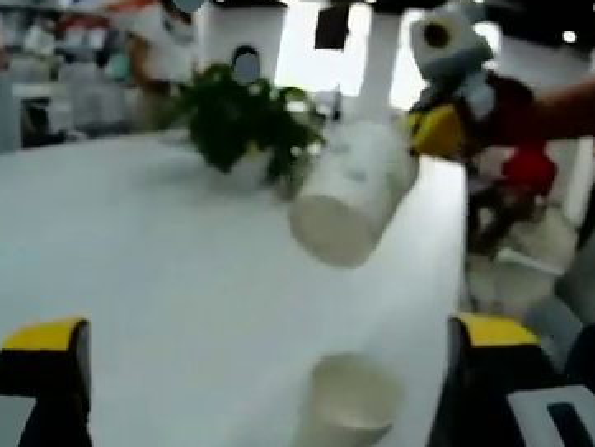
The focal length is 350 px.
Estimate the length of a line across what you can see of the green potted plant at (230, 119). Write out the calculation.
Real size ≈ 35.6 cm
Edge pixels: (174, 101), (309, 146)
Size in the image = sqrt((309 - 174)^2 + (146 - 101)^2) = 142 px
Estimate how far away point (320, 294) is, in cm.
49.4
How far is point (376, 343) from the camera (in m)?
0.391
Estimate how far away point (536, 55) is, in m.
3.877
